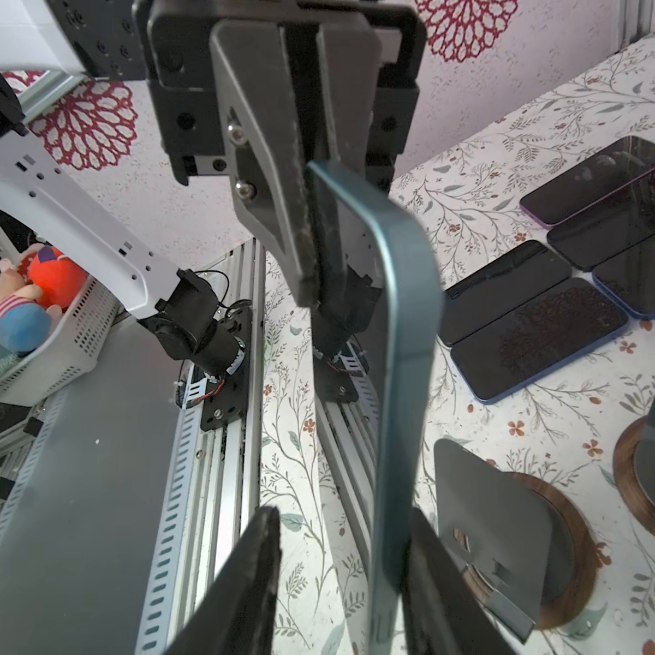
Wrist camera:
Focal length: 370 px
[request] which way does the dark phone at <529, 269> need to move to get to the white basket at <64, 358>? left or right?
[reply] Left
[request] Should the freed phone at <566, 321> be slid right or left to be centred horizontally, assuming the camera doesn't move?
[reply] Left
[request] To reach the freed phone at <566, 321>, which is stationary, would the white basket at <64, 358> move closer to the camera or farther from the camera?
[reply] Closer
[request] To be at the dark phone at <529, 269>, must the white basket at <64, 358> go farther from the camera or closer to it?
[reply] Closer
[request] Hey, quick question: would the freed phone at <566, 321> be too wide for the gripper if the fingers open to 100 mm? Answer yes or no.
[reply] No
